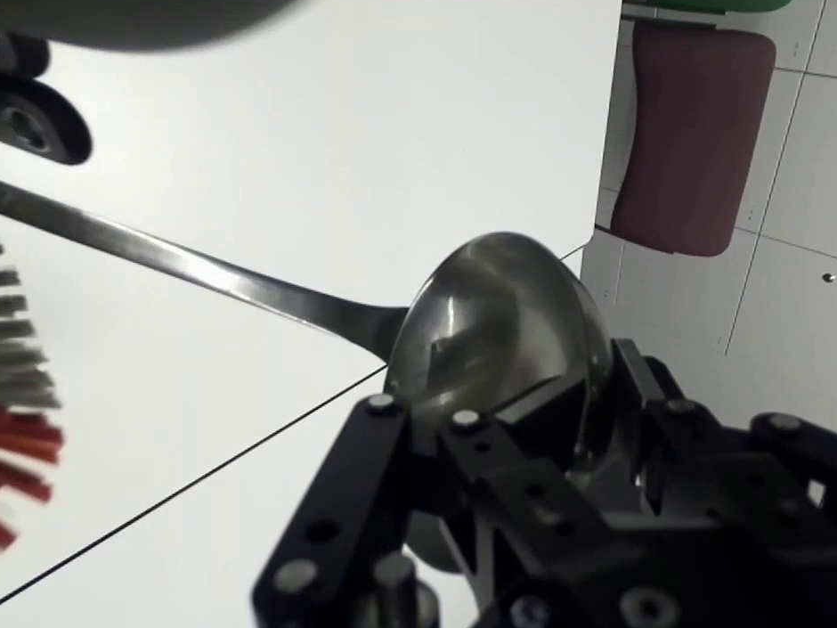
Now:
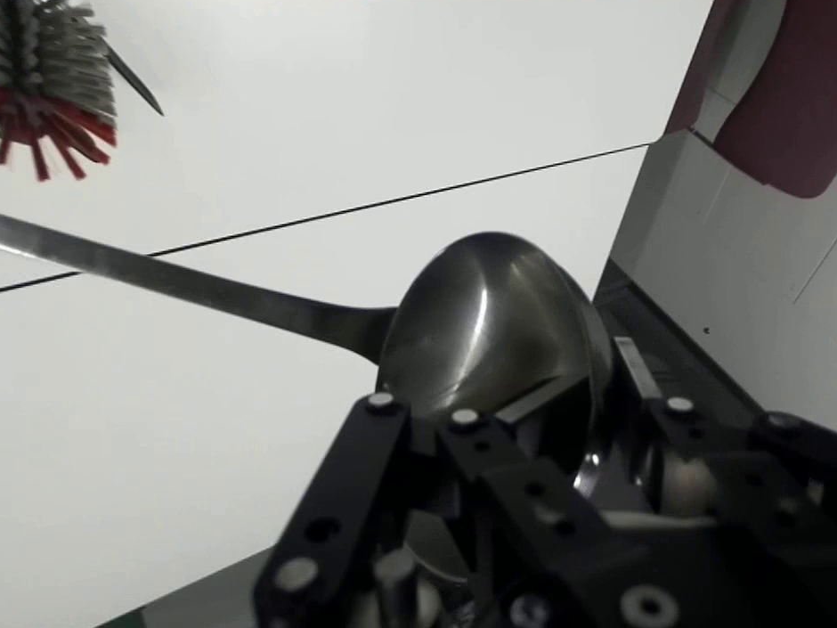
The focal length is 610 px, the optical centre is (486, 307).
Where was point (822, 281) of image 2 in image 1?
[745, 327]
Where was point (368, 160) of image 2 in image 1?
[314, 353]
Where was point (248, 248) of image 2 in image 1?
[187, 510]
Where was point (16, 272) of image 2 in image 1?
out of view
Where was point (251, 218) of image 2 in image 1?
[184, 471]
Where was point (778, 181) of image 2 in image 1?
[684, 247]
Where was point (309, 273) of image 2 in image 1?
[268, 510]
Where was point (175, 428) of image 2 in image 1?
out of view
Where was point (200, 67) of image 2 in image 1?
[86, 305]
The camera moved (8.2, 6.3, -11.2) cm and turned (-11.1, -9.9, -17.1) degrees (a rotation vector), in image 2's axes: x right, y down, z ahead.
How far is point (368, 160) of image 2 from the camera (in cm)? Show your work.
In image 1: (314, 353)
Lens distortion: small
With the camera's turn undone = (314, 353) rotated by (11.1, 9.9, 17.1) degrees = (433, 200)
Shift in x = 433 - 368 = 65 px
Pixels from centre = 433 - 486 = -53 px
Depth = (focal length * move right - pixels from centre * move ahead) / shift = (610 * 8.2 - (-53) * (-11.2)) / 65 = (5002 - 593.6) / 65 = 4408.4 / 65 = 67.8 cm
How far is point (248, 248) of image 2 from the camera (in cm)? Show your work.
In image 1: (187, 510)
Lens distortion: small
With the camera's turn undone = (187, 510) rotated by (11.1, 9.9, 17.1) degrees = (290, 306)
Shift in y = 306 - 248 = 58 px
Pixels from centre = 306 - 307 = -1 px
Depth = (focal length * move down - pixels from centre * move ahead) / shift = (610 * 6.3 - (-1) * (-11.2)) / 58 = (3843 - 11.2) / 58 = 3831.8 / 58 = 66.1 cm
